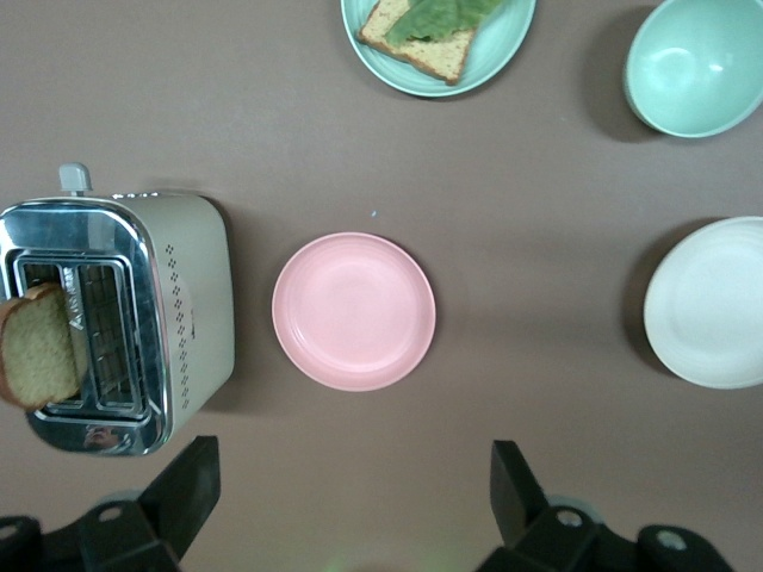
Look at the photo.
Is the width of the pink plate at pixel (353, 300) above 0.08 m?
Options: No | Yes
Yes
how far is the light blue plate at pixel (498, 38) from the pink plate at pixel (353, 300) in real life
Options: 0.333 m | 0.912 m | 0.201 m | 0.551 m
0.333 m
